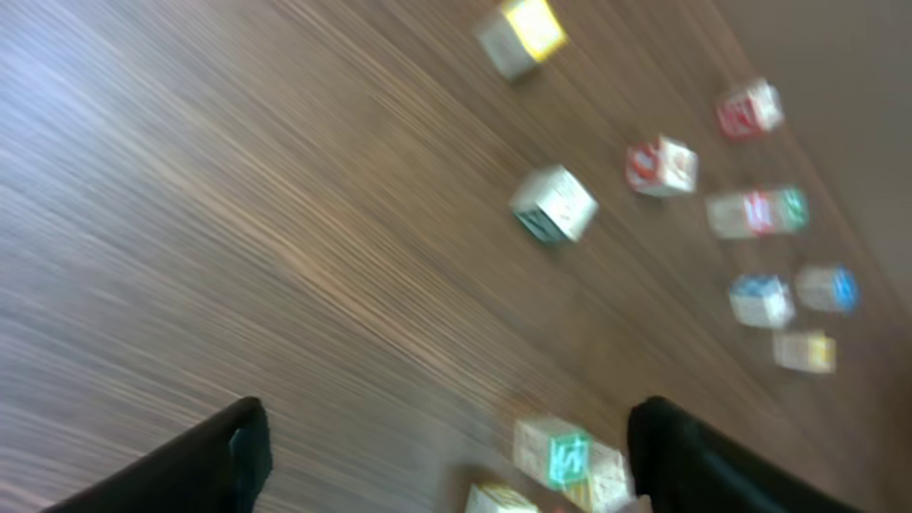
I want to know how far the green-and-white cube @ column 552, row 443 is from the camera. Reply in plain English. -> The depth of the green-and-white cube @ column 552, row 443 is 26.2 cm.
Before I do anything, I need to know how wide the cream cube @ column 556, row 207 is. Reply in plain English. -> In reality, the cream cube @ column 556, row 207 is 4.8 cm wide.
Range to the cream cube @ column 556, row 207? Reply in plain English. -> In this image, the depth of the cream cube @ column 556, row 207 is roughly 26.4 cm.
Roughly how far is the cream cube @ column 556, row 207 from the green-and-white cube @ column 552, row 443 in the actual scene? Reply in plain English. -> The cream cube @ column 556, row 207 and the green-and-white cube @ column 552, row 443 sit about 13.4 cm from each other.
